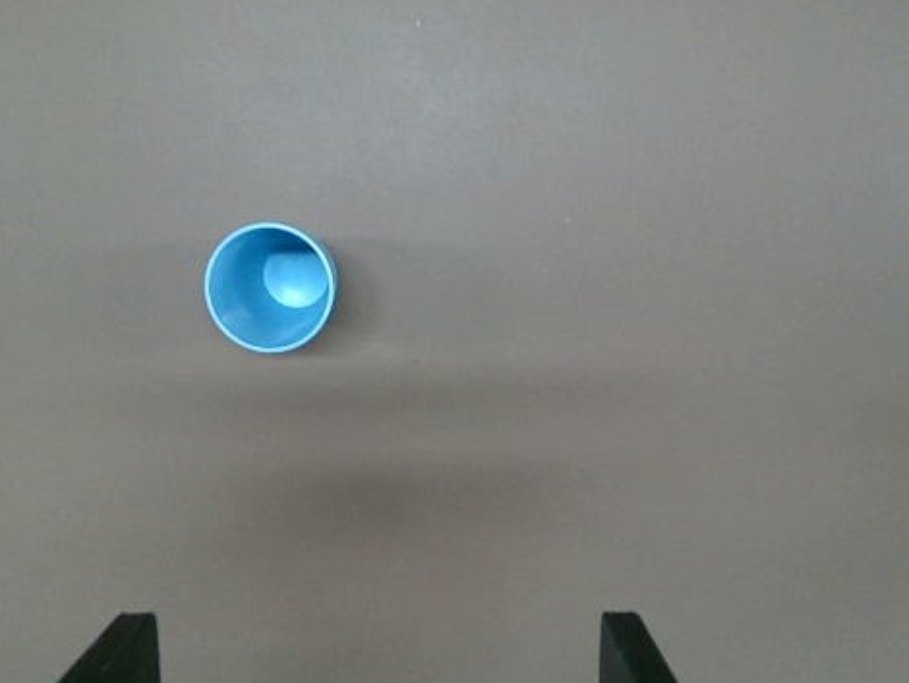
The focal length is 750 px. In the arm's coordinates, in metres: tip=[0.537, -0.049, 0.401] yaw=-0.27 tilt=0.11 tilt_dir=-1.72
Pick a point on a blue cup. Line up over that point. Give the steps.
Blue cup: pixel (269, 287)
Where the gripper would land: (409, 321)
Gap right in the image ≈ -0.103 m
Gap up in the image ≈ 0.028 m
Image right, in the arm's axes = (cos(yaw), sin(yaw)) = (cos(-0.27), sin(-0.27)) = (0.964, -0.267)
Image up, in the arm's axes = (-sin(yaw), cos(yaw)) = (0.267, 0.964)
Move = gap right × image right + gap up × image up = -0.103 × (0.964, -0.267) + 0.028 × (0.267, 0.964) = (-0.092, 0.054) m
Goal = tip + move = (0.537, -0.049) + (-0.092, 0.054) = (0.445, 0.005) m
Length of the move = √((-0.092)² + 0.054²) = 0.107 m
Lined up to begin with (within 0.02 m)? 0.107 ≥ 0.02, so no
